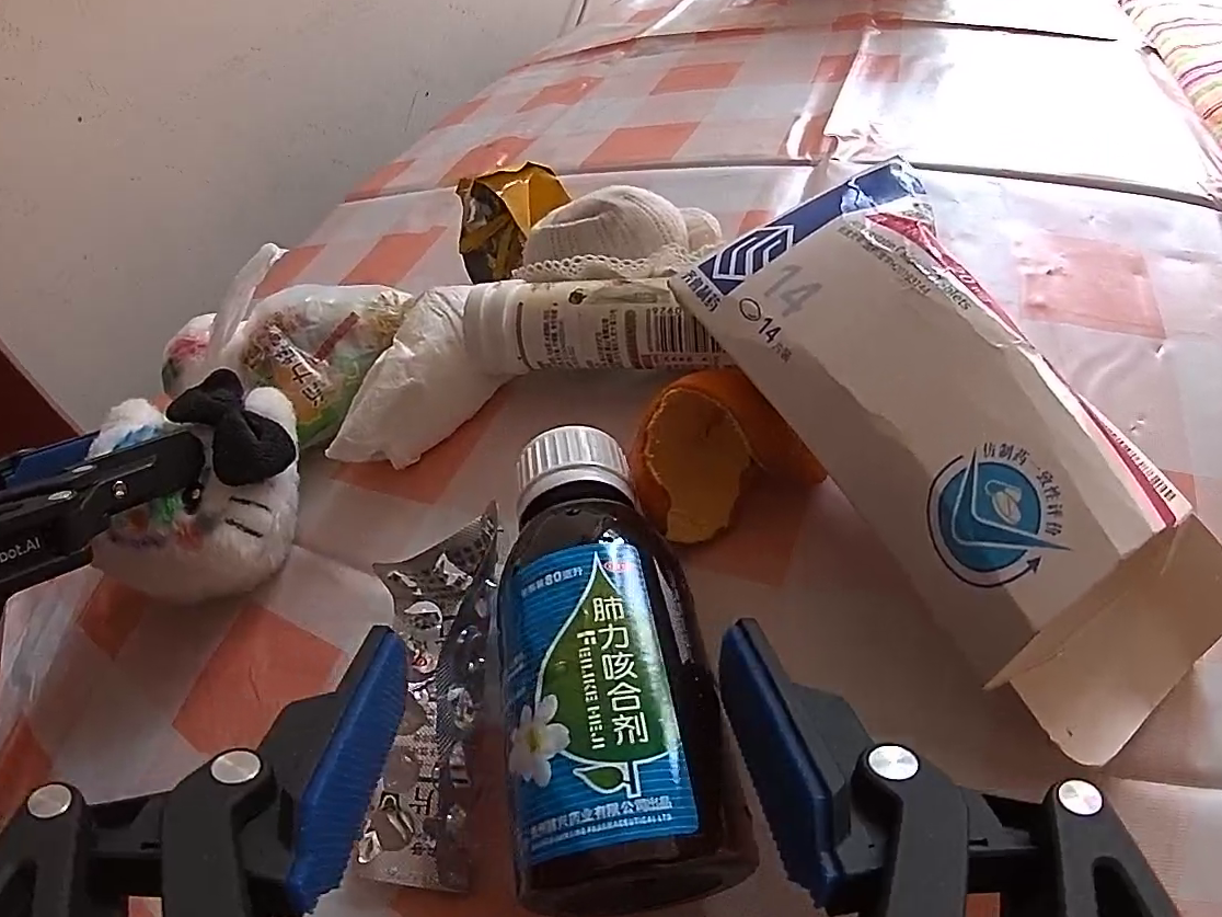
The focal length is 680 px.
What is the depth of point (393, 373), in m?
0.22
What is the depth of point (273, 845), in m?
0.06
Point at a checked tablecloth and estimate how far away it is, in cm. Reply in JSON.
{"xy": [630, 146], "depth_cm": 35.2}
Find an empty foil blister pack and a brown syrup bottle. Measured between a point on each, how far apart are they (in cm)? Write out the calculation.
Empty foil blister pack: pixel (438, 705), depth ≈ 15.9 cm
Brown syrup bottle: pixel (608, 694), depth ≈ 10.5 cm
Difference in the image plane ≈ 4.5 cm
Depth difference = 15.9 - 10.5 = 5.4 cm
Straight-line distance = √(difference in the image plane² + depth difference²) = √(4.5² + 5.4²) = 7.0 cm
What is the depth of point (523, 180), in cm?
25.8
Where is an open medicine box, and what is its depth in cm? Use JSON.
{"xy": [958, 431], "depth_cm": 10.3}
